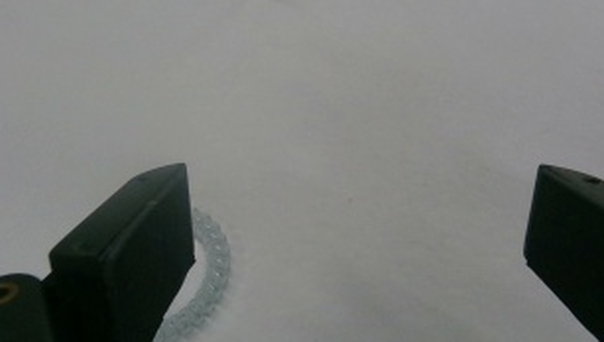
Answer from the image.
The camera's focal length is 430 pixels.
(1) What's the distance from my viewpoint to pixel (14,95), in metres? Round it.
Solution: 0.22
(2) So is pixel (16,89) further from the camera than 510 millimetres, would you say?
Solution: no
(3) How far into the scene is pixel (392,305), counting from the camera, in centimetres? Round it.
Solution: 16
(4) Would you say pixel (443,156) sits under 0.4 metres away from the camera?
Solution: yes
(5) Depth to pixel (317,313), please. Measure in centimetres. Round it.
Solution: 16
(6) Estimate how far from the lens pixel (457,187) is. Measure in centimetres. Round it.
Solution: 17
